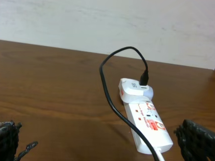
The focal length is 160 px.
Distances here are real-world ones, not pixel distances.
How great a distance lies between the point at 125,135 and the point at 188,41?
1.633 feet

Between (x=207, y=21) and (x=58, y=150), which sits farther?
(x=207, y=21)

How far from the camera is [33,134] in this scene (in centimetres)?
26.6

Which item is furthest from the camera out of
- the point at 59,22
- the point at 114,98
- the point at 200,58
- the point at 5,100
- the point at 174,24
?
the point at 200,58

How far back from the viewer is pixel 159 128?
0.31 metres

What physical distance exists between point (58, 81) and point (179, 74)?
42.8 centimetres

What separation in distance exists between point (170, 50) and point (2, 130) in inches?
25.99

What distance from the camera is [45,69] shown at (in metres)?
0.45

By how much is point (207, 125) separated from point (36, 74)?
439 millimetres

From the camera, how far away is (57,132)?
28.0 centimetres

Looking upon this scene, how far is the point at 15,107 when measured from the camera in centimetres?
30.7

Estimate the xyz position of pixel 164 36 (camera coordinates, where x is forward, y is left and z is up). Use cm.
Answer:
(61.5, -21.2, 16.7)

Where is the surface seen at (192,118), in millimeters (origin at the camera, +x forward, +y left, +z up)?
(404, -205, -91)

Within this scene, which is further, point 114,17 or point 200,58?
point 200,58

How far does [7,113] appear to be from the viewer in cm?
29.1

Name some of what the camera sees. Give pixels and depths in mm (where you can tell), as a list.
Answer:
- white plug [137,89]: 352 mm
- socket [146,115]: 334 mm
- charger cable [108,96]
- pale wall [86,14]: 542 mm

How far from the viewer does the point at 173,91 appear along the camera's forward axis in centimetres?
48.9

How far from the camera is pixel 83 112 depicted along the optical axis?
33.5 cm
